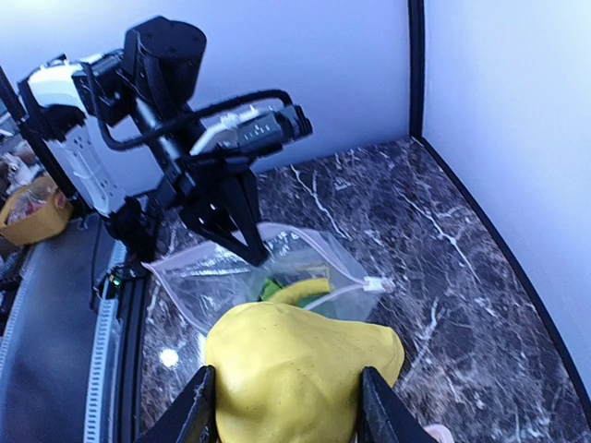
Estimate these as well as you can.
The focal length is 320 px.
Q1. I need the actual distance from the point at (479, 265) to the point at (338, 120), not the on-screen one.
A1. 49.8 cm.

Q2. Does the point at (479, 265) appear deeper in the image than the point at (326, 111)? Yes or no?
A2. No.

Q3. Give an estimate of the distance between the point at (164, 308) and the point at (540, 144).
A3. 73.2 cm.

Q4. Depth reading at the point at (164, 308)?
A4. 57.2 cm.

